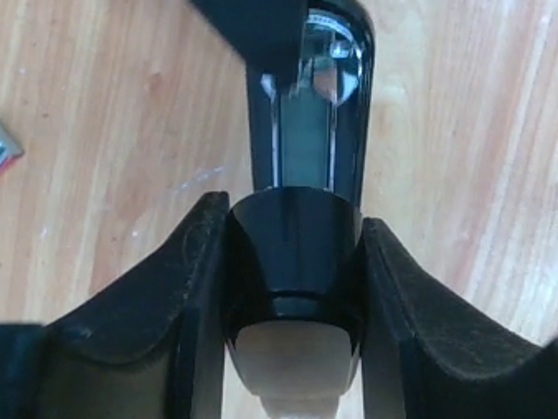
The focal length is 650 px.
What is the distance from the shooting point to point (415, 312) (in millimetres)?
89

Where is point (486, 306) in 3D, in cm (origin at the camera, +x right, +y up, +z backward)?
(8.4, -3.9, -26.1)

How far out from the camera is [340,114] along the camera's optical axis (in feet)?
0.55

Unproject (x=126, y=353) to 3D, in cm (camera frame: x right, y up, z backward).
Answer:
(-1.6, -1.5, -7.0)

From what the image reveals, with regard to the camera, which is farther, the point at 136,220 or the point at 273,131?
the point at 136,220

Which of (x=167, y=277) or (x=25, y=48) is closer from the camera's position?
(x=167, y=277)

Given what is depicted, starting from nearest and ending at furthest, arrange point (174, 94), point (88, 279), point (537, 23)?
1. point (537, 23)
2. point (174, 94)
3. point (88, 279)

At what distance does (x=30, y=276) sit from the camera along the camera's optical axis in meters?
0.29

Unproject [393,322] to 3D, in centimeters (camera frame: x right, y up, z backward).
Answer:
(1.5, -1.5, -8.7)

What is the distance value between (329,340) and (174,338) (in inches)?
1.96

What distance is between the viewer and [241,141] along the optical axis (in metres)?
0.26

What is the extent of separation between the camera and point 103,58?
0.854 feet

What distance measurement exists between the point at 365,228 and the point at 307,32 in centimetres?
6.4

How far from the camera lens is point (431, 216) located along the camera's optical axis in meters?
0.26

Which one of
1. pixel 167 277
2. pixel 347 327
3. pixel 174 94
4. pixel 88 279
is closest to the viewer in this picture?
pixel 167 277

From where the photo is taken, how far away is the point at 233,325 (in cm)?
12.4

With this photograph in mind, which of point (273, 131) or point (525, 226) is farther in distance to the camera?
point (525, 226)

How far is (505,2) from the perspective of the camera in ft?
0.76

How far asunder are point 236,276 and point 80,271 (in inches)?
7.04

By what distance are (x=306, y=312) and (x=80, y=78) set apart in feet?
0.61

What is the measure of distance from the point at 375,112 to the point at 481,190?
0.05 metres

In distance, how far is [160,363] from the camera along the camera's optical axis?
70 millimetres

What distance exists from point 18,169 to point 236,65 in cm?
10.5
